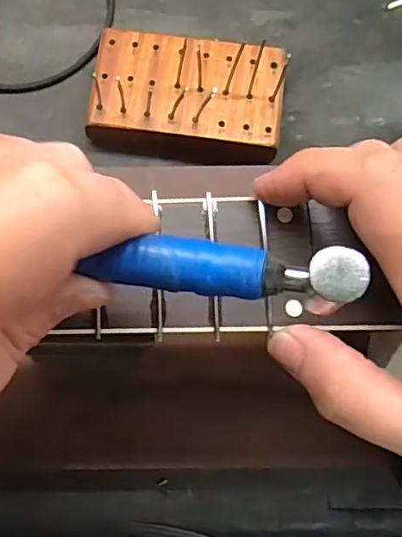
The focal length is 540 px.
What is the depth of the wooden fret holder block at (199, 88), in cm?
35.5
